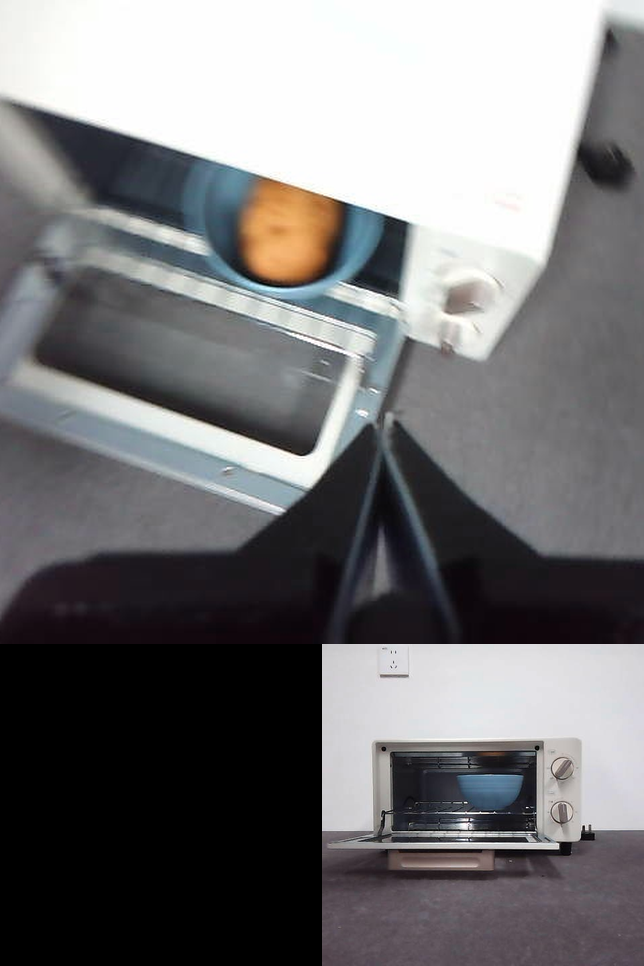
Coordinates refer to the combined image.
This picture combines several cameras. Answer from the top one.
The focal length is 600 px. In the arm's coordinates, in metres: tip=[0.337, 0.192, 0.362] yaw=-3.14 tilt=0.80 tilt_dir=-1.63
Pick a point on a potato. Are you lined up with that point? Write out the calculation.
Potato: at (286, 231)
Going straight down, the gripper lands at: (350, 548)
Error right in the image: about -0.051 m
Error up in the image: about 0.179 m
Image right, in the arm's axes = (cos(yaw), sin(yaw)) = (cos(-3.14), sin(-3.14)) = (-1.000, -0.002)
Image up, in the arm's axes = (-sin(yaw), cos(yaw)) = (0.002, -1.000)
Move = error right * image right + error up * image up = -0.051 * (-1.000, -0.002) + 0.179 * (0.002, -1.000) = (0.051, -0.179) m
Target = tip + move = (0.337, 0.192) + (0.051, -0.179) = (0.388, 0.013) m
Length of the move = sqrt(0.051^2 + (-0.179)^2) = 0.186 m
Lined up (within 0.02 m)? 0.186 >= 0.02, so no
